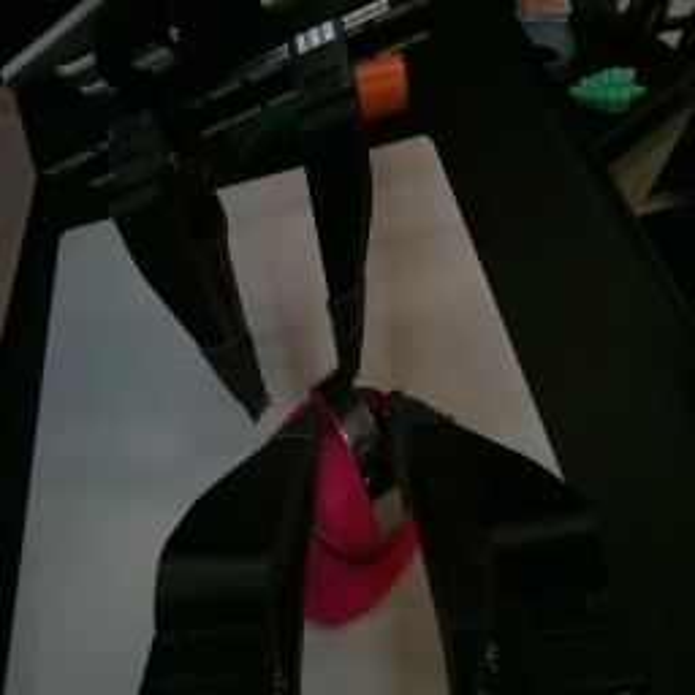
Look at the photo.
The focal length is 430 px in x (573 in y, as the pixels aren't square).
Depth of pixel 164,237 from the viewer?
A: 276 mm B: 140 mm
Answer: B
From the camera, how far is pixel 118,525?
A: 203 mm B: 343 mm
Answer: A
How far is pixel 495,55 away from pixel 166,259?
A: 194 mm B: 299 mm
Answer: B
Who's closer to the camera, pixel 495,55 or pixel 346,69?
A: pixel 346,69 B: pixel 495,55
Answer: A
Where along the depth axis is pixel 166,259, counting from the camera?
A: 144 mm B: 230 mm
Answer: A
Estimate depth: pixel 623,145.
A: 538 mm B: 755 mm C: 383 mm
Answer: A
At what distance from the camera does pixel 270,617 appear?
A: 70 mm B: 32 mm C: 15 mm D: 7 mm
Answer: A
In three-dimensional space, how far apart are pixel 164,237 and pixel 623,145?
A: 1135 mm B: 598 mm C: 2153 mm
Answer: B
